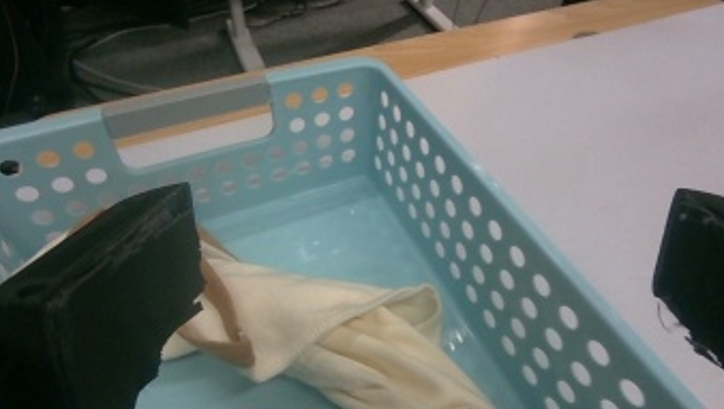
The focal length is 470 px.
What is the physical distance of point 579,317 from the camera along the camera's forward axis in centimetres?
16.3

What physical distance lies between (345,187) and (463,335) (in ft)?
0.399

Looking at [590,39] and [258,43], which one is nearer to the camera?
[590,39]

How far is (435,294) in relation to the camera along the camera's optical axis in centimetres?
22.0

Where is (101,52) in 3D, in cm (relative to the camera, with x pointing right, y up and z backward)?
(-93.9, 55.1, -169.7)

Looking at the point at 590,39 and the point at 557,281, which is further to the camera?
the point at 590,39

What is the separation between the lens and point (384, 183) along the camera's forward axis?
293 millimetres

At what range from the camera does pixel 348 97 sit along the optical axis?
0.270 m

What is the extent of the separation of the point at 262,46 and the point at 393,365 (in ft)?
5.570

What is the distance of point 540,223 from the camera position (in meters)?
0.288

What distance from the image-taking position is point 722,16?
498mm

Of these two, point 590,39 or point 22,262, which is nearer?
point 22,262

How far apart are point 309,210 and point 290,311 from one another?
9.5 centimetres

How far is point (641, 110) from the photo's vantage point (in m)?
0.372

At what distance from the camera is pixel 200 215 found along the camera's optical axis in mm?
282

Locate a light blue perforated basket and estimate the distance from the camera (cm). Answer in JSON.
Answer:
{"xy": [187, 112], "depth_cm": 24.1}

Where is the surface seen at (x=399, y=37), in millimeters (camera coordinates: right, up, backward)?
(146, 645, -1765)

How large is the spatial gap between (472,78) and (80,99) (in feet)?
4.895

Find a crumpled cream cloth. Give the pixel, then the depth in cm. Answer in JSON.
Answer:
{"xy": [358, 341], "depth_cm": 20.5}
